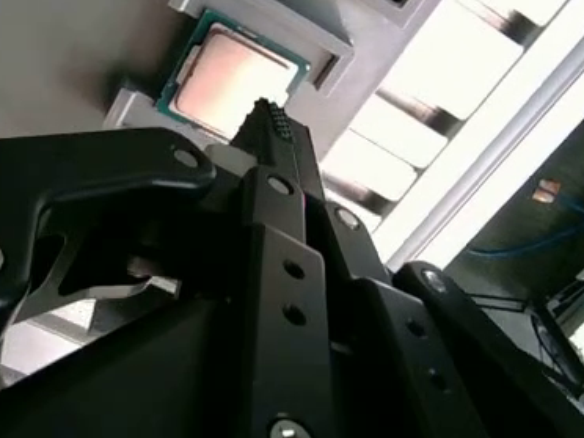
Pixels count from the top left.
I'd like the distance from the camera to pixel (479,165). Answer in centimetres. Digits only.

24.1

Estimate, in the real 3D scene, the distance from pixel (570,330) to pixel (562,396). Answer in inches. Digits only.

50.7

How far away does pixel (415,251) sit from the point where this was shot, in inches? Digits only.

10.3

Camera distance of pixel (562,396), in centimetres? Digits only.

10.7

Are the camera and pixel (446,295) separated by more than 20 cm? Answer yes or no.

no

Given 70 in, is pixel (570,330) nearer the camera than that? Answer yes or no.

yes

